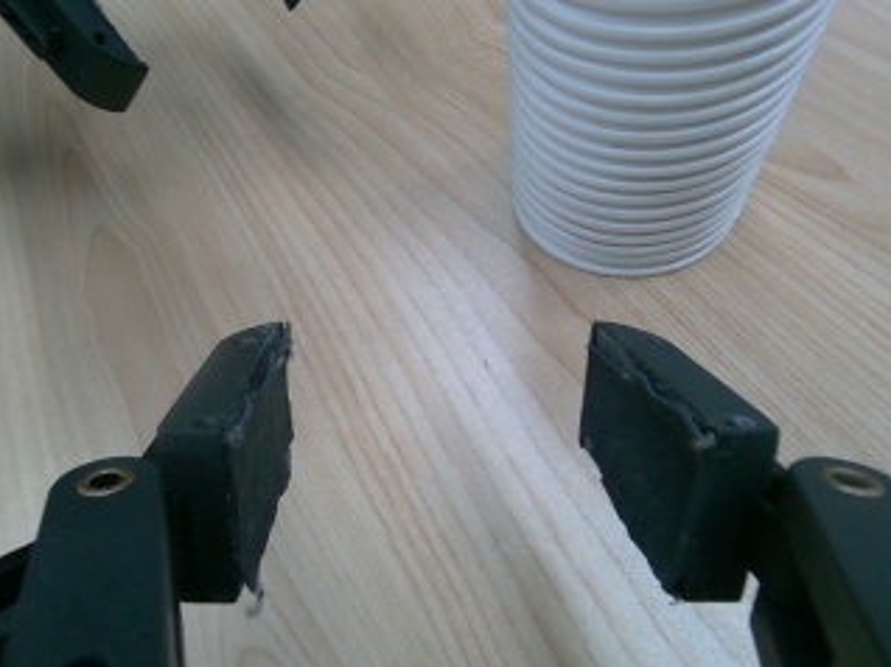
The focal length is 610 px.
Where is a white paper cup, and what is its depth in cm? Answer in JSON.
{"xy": [654, 82], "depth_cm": 12.7}
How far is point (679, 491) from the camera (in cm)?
7.3
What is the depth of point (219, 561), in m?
0.07
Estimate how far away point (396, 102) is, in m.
0.25
